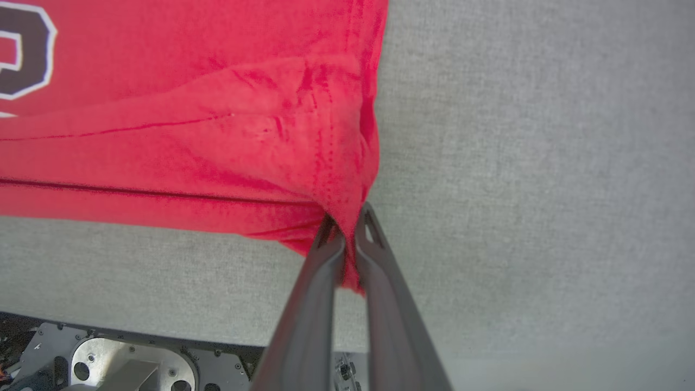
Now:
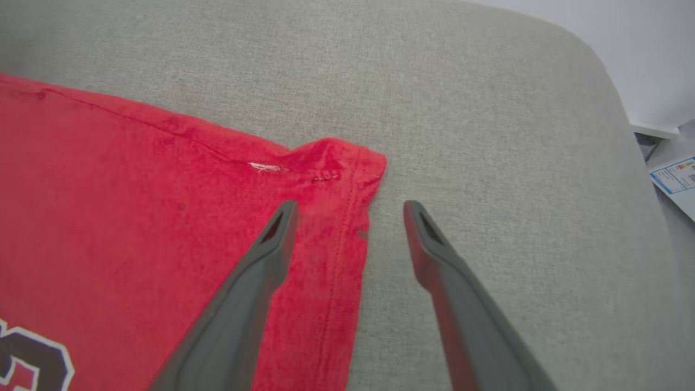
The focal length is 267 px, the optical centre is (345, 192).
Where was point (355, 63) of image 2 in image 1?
out of view
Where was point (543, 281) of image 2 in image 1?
[633, 18]
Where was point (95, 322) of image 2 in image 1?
[99, 52]
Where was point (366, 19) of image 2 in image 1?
out of view
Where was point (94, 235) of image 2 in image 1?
out of view
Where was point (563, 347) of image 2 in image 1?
[640, 94]
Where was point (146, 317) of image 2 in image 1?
[157, 40]
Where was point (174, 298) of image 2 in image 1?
[186, 14]
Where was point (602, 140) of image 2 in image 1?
out of view
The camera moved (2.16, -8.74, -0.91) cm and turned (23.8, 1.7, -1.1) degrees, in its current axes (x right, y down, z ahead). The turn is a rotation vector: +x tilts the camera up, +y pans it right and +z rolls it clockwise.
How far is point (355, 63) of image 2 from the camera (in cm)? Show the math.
In image 1: out of view, so can't triangulate
Depth by eye ≈ 22.3 cm
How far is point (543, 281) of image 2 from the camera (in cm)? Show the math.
In image 1: (633, 18)
Lens distortion: too large to triangulate
Depth by eye ≈ 17.2 cm
